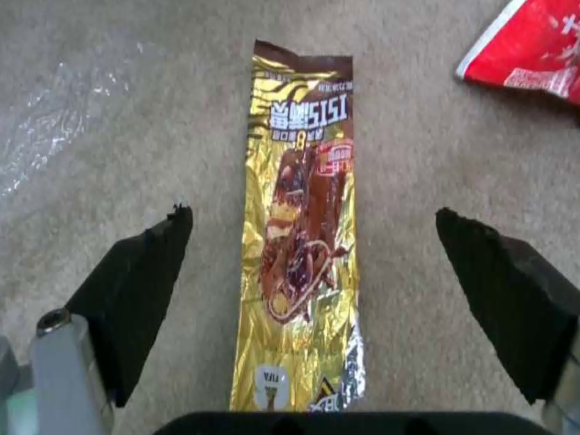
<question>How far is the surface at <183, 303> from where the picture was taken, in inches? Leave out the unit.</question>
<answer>7.1</answer>
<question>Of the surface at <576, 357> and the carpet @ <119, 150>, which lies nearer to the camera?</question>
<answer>surface at <576, 357></answer>
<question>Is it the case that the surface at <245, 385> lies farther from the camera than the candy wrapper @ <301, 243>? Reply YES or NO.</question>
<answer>NO</answer>
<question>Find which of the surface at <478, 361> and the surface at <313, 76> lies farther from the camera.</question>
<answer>surface at <313, 76></answer>
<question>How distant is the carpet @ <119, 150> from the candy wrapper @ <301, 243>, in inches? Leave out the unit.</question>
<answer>5.4</answer>
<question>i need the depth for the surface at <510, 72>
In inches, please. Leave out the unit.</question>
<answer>8.9</answer>
